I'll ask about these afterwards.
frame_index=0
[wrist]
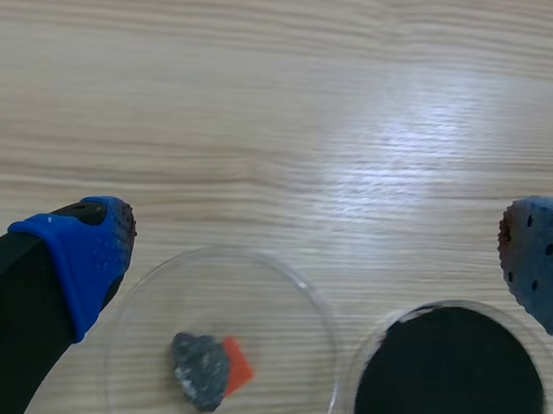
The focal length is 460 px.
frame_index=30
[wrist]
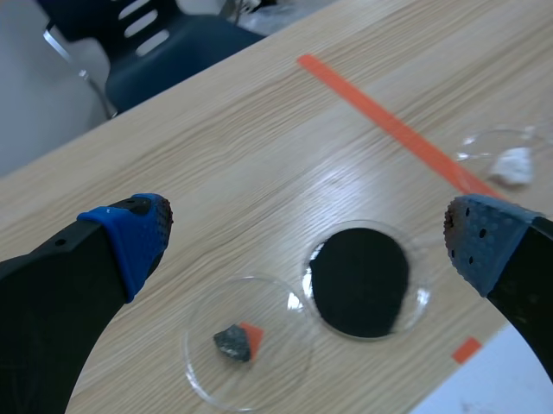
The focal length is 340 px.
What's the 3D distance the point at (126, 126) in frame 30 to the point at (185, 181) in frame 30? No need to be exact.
119mm.
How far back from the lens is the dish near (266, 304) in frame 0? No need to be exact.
191mm.
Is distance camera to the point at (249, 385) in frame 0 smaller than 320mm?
Yes.
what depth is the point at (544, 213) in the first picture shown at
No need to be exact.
94mm.
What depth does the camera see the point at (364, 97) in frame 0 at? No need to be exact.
227mm.
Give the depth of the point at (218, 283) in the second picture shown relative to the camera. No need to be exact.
268mm.
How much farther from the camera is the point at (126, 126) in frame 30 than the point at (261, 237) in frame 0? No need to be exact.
182mm.
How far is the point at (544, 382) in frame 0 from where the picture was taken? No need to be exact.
192mm.
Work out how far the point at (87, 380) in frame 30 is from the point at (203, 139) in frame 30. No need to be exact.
235mm.
